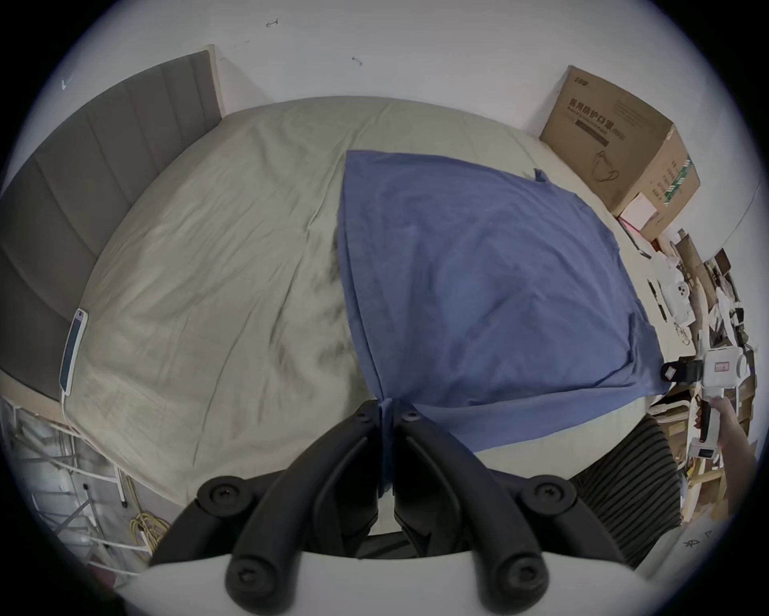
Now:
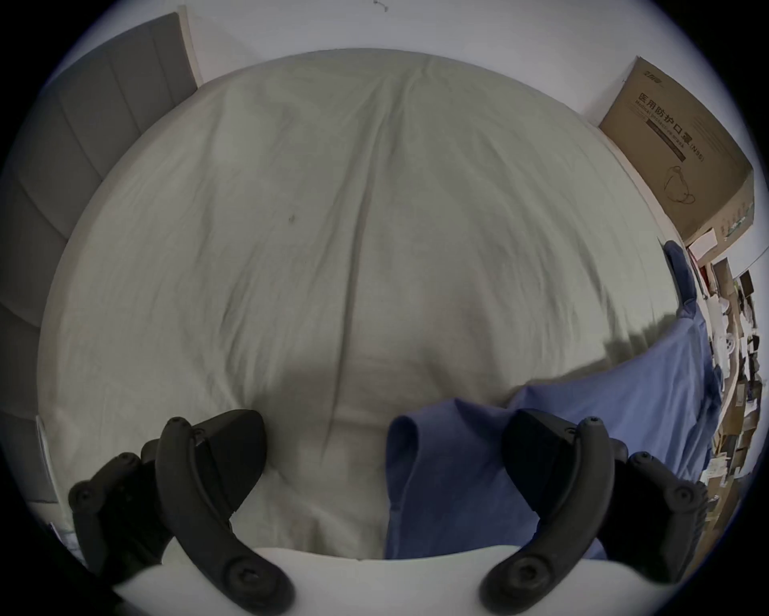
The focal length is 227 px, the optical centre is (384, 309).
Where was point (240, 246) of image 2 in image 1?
[295, 189]
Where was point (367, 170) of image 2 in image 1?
[336, 171]
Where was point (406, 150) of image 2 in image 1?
[351, 164]
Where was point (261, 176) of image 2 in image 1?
[299, 173]
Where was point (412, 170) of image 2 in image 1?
[351, 170]
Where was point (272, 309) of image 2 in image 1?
[306, 201]
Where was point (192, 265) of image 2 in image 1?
[276, 194]
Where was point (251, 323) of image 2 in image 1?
[299, 204]
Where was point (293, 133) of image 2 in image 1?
[309, 158]
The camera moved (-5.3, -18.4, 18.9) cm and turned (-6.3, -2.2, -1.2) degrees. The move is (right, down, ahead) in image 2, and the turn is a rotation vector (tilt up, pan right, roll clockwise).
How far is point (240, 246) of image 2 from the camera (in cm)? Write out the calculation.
In image 1: (295, 189)
Lens distortion: too large to triangulate
Estimated depth ≈ 8.9 cm
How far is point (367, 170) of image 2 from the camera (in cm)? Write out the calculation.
In image 1: (336, 171)
Lens distortion: too large to triangulate
Estimated depth ≈ 11.0 cm
